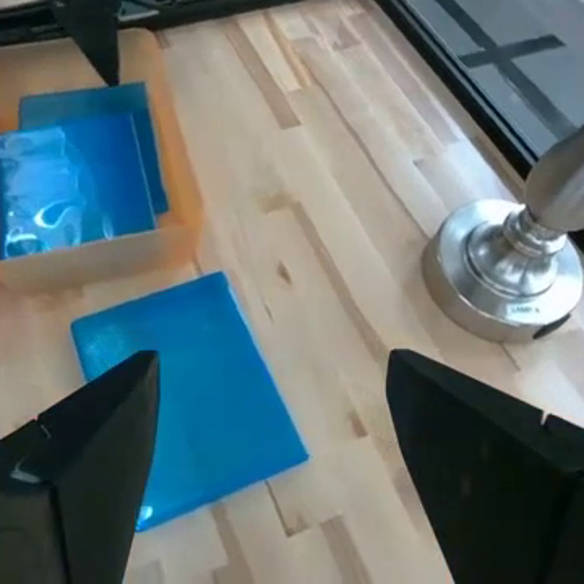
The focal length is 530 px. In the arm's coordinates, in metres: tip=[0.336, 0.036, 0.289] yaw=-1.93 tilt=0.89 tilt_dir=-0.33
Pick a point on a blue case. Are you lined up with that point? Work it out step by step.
Blue case: pixel (229, 443)
Spot straight below the gripper: (264, 534)
Gap right in the image: about -0.024 m
Gap up in the image: about 0.060 m
Image right, in the arm's axes = (cos(yaw), sin(yaw)) = (cos(-1.93), sin(-1.93)) = (-0.352, -0.936)
Image up, in the arm's axes = (-sin(yaw), cos(yaw)) = (0.936, -0.352)
Move = gap right * image right + gap up * image up = -0.024 * (-0.352, -0.936) + 0.060 * (0.936, -0.352) = (0.065, 0.001) m
Target = tip + move = (0.336, 0.036) + (0.065, 0.001) = (0.401, 0.037) m
Length of the move = sqrt(0.065^2 + 0.001^2) = 0.065 m
Lined up (within 0.02 m)? 0.065 >= 0.02, so no
